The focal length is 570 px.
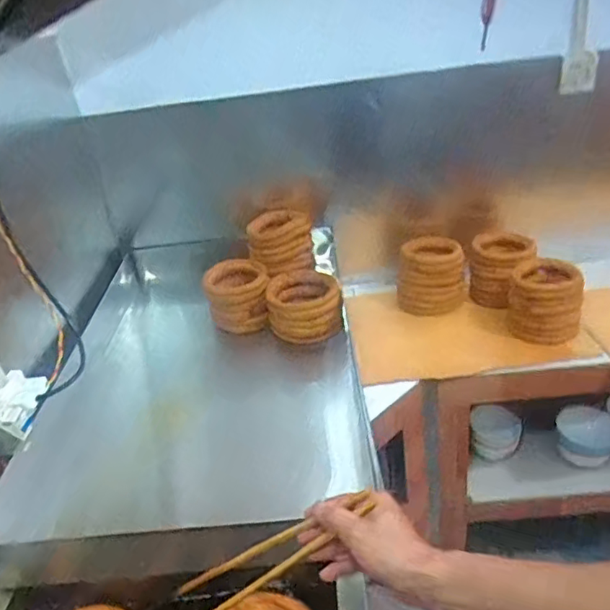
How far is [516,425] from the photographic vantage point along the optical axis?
64.03 inches

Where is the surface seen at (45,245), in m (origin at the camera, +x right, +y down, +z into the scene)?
(-0.777, -0.178, 1.711)

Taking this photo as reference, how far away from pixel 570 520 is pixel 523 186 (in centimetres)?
110.6

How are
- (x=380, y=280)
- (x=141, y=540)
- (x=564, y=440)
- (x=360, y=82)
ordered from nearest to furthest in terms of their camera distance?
(x=141, y=540), (x=360, y=82), (x=564, y=440), (x=380, y=280)

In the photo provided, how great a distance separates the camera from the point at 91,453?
70.25 inches

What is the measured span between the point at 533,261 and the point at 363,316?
469mm

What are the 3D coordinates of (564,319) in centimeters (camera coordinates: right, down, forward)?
(64.6, 3.7, 142.4)

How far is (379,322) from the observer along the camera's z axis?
1.599 m

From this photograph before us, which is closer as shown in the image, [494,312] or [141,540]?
[141,540]

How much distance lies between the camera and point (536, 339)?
141.8 centimetres

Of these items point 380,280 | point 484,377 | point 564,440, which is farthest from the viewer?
point 380,280

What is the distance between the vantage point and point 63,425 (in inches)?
68.37

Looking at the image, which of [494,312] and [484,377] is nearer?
[484,377]

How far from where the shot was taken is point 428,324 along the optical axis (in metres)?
1.587

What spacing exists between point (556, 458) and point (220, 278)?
3.491 feet

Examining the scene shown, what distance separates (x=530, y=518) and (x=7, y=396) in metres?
1.367

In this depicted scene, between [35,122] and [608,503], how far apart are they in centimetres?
185.9

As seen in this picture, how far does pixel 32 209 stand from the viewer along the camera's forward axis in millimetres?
1641

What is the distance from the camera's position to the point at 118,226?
1763 mm

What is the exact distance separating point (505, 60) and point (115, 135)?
3.376 feet

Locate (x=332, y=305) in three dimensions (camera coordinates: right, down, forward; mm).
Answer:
(64, 1, 1346)

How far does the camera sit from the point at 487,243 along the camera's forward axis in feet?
5.196

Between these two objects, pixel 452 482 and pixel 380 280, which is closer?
pixel 452 482
